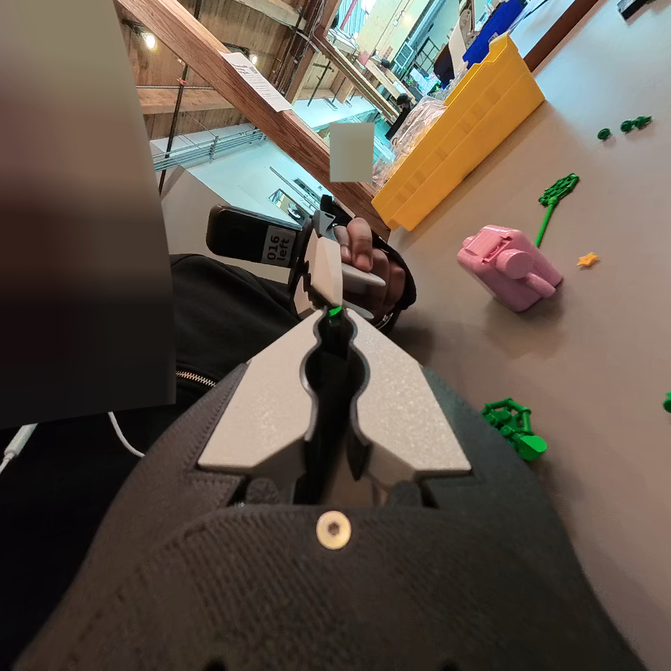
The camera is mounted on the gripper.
Could you tell me how far apart point (610, 324) and point (249, 138) really are, in centimeters? Reply in plain English.

About 602 centimetres, straight-line.

Point (578, 101) is further than point (511, 493) by how much, in centimeters? Reply in plain English.

Roughly 26 centimetres farther from the camera.

Tell me if point (637, 456) is farther away than point (218, 401).

Yes.

Give me the range from the camera to point (610, 324). In centimeters, please. Reply in plain English.

14 centimetres from the camera.

Need depth of point (249, 138) from the camera. In centimeters, please. Reply in plain English.

485 centimetres, roughly.

